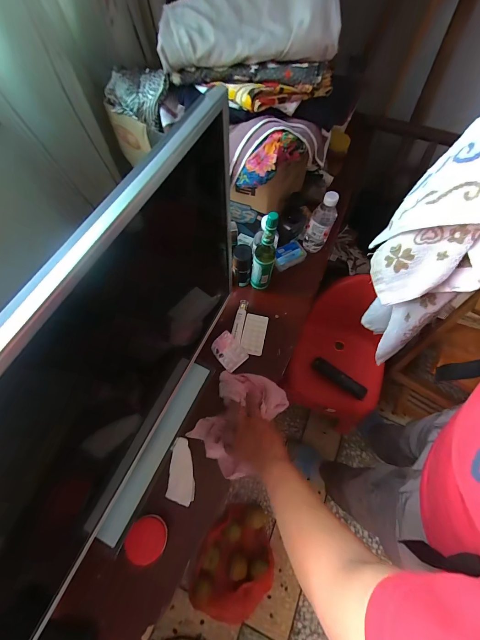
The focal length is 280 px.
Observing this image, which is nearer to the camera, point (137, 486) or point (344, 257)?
point (137, 486)

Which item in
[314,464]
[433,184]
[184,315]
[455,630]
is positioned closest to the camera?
[455,630]

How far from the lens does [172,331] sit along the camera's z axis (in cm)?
65.7

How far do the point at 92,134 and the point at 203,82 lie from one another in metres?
0.29

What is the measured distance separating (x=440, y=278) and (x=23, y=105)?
78.7 cm

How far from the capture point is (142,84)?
52.6cm

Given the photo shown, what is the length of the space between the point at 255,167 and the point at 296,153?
79 millimetres

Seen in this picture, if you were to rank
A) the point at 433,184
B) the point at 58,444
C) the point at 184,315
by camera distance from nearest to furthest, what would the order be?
the point at 433,184
the point at 58,444
the point at 184,315

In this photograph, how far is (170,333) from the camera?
2.147 feet

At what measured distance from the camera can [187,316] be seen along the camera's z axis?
2.222ft

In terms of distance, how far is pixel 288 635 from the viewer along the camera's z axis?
90.4 centimetres

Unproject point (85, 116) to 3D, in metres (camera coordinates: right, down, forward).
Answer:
(-0.329, -0.435, 0.592)

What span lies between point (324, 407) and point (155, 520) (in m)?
0.63

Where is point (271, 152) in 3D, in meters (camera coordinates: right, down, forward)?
(0.055, -0.293, 0.485)

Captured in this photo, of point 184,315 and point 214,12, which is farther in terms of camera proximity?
point 184,315

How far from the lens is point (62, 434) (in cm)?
54.5

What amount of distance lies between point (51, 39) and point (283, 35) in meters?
0.39

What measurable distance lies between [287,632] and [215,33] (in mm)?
1557

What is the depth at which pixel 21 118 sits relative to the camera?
1.795 ft

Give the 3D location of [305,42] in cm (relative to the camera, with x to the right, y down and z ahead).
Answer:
(10.4, -43.9, 44.0)

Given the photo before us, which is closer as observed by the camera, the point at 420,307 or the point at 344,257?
the point at 420,307

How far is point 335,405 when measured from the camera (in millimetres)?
927

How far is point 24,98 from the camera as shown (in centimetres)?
52.5
